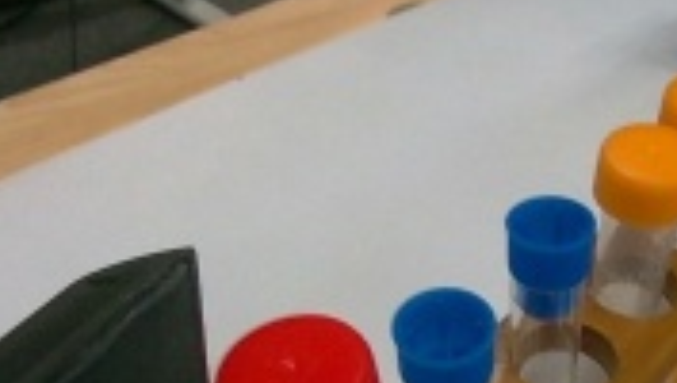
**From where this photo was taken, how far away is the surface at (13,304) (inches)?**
12.6

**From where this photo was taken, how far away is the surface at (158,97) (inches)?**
18.8

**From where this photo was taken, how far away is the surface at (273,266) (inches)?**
12.9

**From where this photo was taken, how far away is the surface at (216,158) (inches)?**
15.3

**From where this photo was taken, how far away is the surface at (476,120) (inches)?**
16.0

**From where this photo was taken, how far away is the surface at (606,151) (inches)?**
6.2

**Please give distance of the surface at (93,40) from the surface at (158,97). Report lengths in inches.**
58.9

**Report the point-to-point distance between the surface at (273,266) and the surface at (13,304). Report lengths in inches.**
3.6

